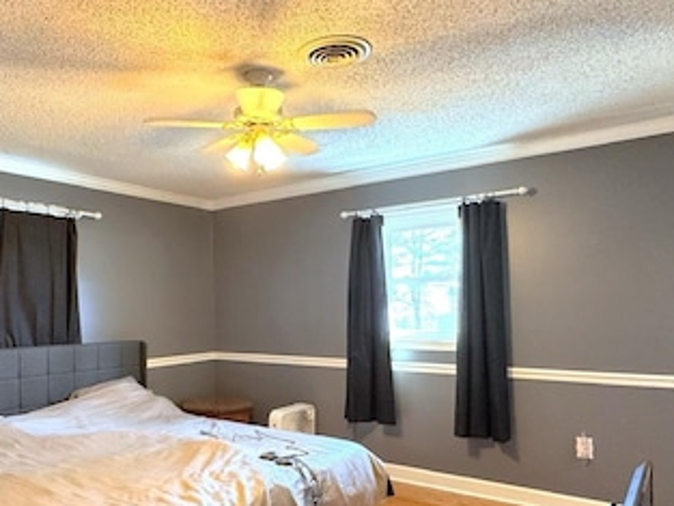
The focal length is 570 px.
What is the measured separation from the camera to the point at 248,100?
2448 mm

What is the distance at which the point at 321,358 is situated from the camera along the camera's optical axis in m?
4.74

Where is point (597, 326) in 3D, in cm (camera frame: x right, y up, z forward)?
(155, -49, 386)

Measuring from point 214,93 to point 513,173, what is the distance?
7.39ft

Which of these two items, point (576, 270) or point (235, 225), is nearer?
point (576, 270)

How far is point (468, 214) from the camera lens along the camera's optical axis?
165 inches

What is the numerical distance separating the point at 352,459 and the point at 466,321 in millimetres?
1472

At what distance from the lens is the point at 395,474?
14.2 feet

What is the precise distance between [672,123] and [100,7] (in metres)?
3.21

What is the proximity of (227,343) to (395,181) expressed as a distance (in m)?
2.12

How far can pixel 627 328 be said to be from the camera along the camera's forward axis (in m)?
3.79

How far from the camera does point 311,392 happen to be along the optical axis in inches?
188

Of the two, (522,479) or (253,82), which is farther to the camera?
(522,479)

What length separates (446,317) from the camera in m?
4.40

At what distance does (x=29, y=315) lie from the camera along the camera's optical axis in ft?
11.7

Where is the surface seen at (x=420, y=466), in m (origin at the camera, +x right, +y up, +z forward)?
(0.58, -1.60, 4.26)

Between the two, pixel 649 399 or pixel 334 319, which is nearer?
pixel 649 399

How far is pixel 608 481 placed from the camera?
3.74m

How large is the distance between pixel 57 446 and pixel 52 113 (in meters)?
1.79

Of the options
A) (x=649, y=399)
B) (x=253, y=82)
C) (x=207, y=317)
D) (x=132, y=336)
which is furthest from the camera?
(x=207, y=317)

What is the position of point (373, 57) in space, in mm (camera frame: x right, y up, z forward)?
(115, 792, 2517)

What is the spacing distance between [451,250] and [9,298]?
3.16 metres

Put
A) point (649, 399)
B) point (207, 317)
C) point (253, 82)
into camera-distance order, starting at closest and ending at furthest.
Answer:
1. point (253, 82)
2. point (649, 399)
3. point (207, 317)
